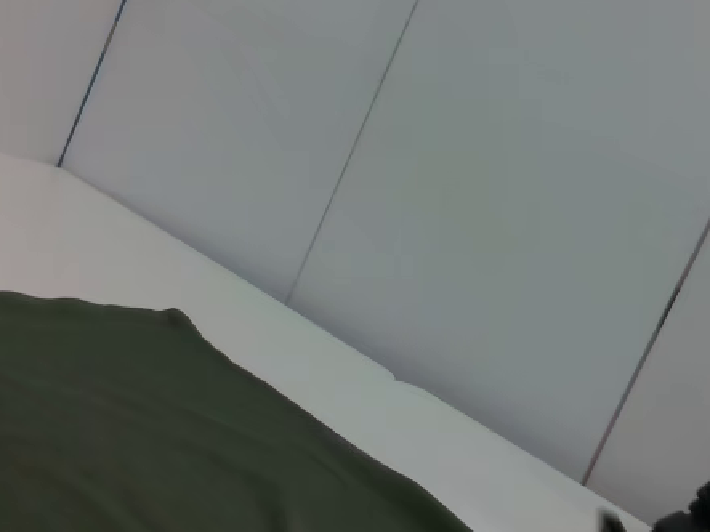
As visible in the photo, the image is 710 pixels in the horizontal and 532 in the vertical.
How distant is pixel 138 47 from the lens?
1.23m

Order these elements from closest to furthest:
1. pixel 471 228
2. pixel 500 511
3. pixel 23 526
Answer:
pixel 23 526 < pixel 500 511 < pixel 471 228

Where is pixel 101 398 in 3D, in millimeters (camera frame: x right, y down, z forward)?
(-158, 82, 618)

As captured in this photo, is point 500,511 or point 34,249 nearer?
point 500,511

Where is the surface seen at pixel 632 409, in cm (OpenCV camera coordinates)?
(26.3, 13.6, 93.0)

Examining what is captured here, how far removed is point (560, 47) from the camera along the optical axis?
99.1 cm

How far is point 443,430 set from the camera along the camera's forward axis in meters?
0.89

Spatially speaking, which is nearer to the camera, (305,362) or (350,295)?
(305,362)

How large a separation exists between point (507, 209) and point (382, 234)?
0.15 m

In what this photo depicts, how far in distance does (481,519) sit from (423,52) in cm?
55.1

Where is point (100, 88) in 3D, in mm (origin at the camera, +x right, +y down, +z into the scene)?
(-325, -227, 1255)

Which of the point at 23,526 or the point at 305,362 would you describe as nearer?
the point at 23,526

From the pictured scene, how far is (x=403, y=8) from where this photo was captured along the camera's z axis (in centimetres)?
108.1

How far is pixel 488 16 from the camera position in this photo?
1.03 metres

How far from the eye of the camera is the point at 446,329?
102.7 centimetres

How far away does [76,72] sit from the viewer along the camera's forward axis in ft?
4.04

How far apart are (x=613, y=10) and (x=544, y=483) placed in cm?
46.8

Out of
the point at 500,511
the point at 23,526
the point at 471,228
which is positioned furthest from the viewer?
the point at 471,228

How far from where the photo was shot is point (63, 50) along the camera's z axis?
1.20 metres

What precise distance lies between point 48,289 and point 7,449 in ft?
0.98

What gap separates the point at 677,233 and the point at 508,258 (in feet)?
0.55

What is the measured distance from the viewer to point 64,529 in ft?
1.50

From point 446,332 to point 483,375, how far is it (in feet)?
0.20
